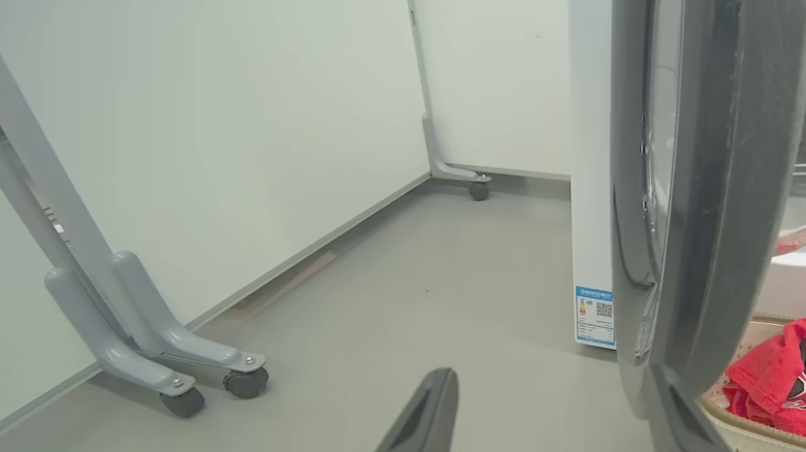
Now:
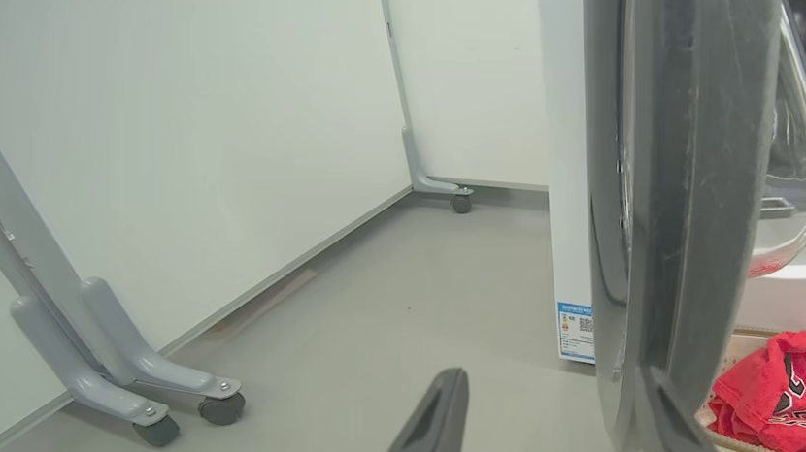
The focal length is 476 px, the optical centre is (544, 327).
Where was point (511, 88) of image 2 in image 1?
[531, 77]
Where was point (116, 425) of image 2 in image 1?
[143, 395]
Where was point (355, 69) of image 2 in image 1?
[379, 55]
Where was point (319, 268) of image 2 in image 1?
[339, 251]
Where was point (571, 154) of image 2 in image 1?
[594, 139]
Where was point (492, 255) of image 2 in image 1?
[509, 242]
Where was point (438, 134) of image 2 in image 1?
[458, 121]
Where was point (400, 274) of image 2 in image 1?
[418, 259]
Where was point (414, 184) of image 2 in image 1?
[432, 171]
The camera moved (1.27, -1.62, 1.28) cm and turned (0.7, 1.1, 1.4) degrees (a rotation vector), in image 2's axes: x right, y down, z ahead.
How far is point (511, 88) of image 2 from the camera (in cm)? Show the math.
In image 1: (531, 77)
Lens distortion: small
Without the rotation = (531, 77) rotated by (-0.7, -1.1, -1.4) degrees = (516, 85)
Disparity in x = 516 - 511 = 5 px, too small to triangulate
Depth by eye ≈ 106.7 cm
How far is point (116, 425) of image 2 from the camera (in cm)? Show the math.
In image 1: (143, 395)
Lens distortion: too large to triangulate
Depth by eye ≈ 64.7 cm
